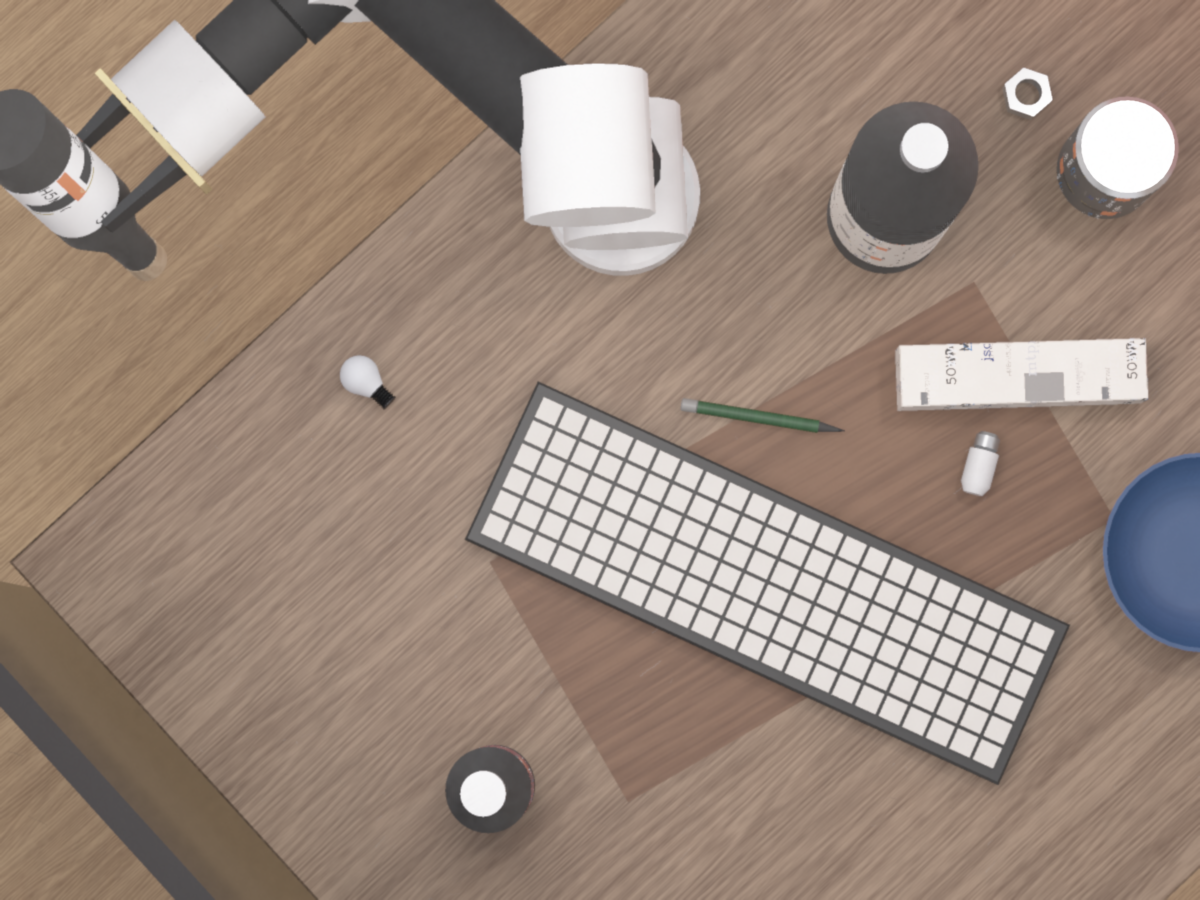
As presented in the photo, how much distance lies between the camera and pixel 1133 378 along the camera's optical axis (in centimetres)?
242.6

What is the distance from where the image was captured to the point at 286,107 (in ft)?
10.990

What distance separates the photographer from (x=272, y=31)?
2299mm

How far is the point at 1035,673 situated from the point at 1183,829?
16.0cm

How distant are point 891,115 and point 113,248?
56.3 centimetres

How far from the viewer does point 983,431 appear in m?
2.445

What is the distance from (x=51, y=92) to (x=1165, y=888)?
1.505 metres

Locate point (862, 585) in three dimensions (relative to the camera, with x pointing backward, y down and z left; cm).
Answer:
(-243.6, 10.0, -19.4)

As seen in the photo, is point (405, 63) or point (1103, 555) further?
point (405, 63)

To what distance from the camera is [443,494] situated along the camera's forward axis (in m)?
2.459

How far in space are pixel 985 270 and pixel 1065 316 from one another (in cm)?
6.9

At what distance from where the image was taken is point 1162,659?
2448 mm

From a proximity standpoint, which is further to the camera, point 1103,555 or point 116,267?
point 116,267

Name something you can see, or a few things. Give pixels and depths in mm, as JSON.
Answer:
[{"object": "box", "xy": [1021, 374], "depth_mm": 2427}, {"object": "bottle", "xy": [901, 186], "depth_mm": 2203}]

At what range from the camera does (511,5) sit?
3357 millimetres

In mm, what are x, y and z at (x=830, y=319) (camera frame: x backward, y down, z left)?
(-2468, -98, -173)

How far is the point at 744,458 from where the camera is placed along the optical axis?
8.069 ft

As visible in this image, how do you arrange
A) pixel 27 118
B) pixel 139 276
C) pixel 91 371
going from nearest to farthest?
pixel 27 118
pixel 139 276
pixel 91 371
